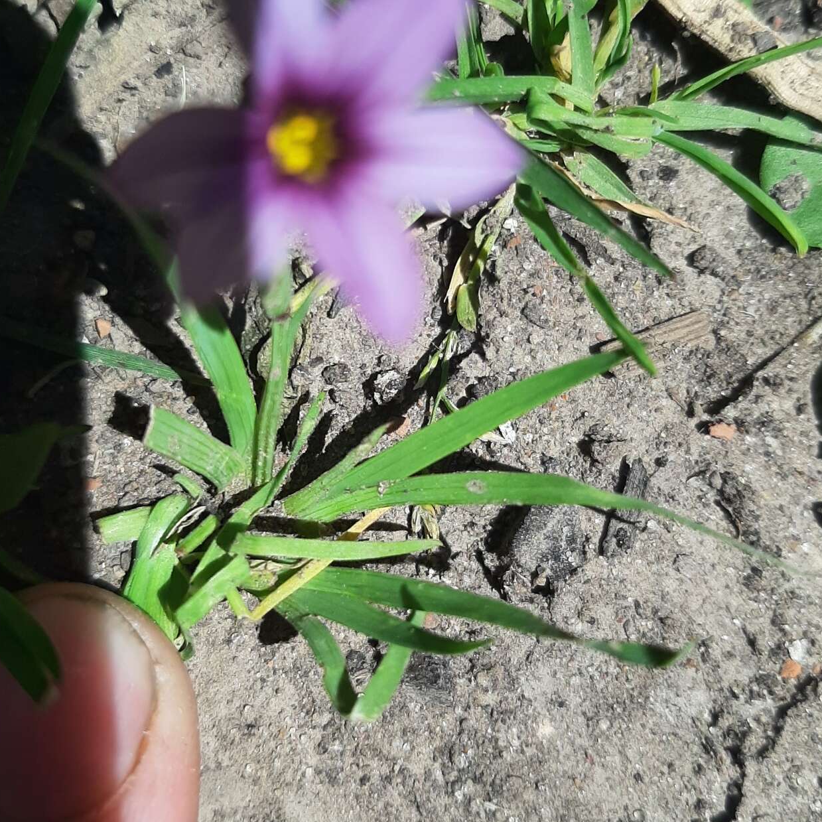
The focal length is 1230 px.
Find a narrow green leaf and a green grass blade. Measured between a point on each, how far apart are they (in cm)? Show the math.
Narrow green leaf: pixel (476, 610), depth ~ 8.3 cm
Green grass blade: pixel (83, 4), depth ~ 9.0 cm
Offset across the image ~ 5.2 cm
Depth offset = 9.0 - 8.3 = 0.7 cm
Straight-line distance = sqrt(offset across the image**2 + depth offset**2) = sqrt(5.2**2 + 0.7**2) = 5.2 cm
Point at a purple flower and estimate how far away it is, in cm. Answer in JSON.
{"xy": [322, 131], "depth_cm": 7.9}
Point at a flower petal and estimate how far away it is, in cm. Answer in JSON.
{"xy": [276, 3], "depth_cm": 7.0}
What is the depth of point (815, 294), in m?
0.12
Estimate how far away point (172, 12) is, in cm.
10.7
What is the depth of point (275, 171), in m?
0.08
